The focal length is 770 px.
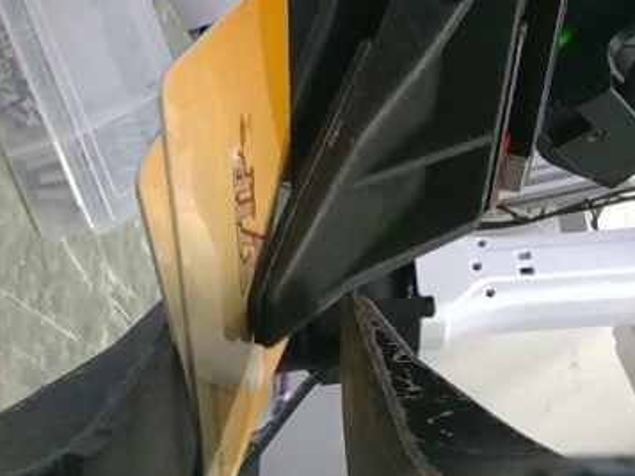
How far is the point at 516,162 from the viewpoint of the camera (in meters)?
0.201

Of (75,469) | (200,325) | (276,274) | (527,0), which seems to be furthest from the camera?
(527,0)

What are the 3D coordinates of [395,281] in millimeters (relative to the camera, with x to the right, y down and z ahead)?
(48, 26, 471)

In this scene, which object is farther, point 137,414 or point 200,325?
point 200,325

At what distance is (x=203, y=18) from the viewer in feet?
2.172

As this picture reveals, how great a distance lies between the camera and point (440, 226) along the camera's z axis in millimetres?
188

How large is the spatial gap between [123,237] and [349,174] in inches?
13.10

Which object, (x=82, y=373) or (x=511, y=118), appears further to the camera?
(x=511, y=118)

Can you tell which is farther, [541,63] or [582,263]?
[582,263]

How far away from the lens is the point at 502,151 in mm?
196

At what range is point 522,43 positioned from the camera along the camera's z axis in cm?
19.2

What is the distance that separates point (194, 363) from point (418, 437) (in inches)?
1.88

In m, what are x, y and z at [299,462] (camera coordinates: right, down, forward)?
(-0.015, 0.187, 0.645)

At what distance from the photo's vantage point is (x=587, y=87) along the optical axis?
27.3 cm

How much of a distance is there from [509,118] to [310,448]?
526mm

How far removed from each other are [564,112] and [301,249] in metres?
0.176

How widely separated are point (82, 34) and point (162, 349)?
31.9 cm

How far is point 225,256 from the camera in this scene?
0.417ft

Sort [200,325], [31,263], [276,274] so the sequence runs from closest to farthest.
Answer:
[200,325]
[276,274]
[31,263]

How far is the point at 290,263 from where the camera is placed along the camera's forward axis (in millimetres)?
143

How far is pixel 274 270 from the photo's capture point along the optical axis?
0.143m

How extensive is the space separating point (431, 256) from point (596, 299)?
0.100 meters

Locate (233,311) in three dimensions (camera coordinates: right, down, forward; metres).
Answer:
(-0.015, 0.013, 0.135)
